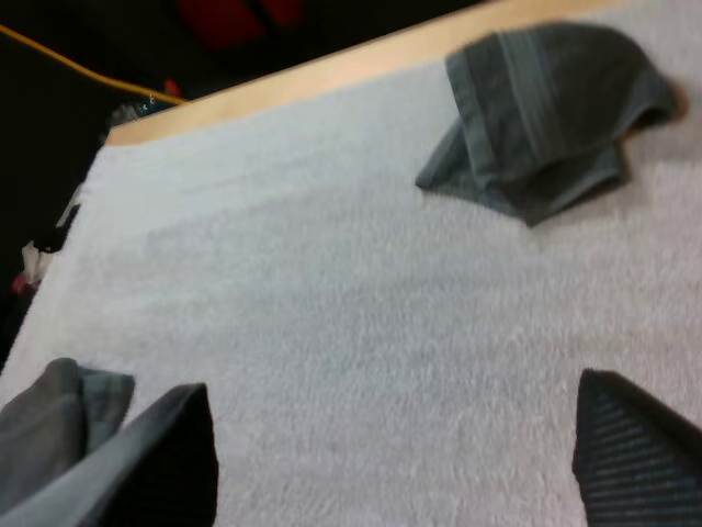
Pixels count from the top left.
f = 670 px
Which is the far one, the spot at column 627, row 82 or the spot at column 43, row 153?
Answer: the spot at column 43, row 153
Which is the far one, the spot at column 461, row 502 or the spot at column 298, row 212?
Answer: the spot at column 298, row 212
Which is the far one, the spot at column 663, row 34 or the spot at column 386, row 75?
Answer: the spot at column 386, row 75
how far away is the spot at column 421, row 304 from the camera in this shot
I need it in millimetres.
Answer: 490 mm
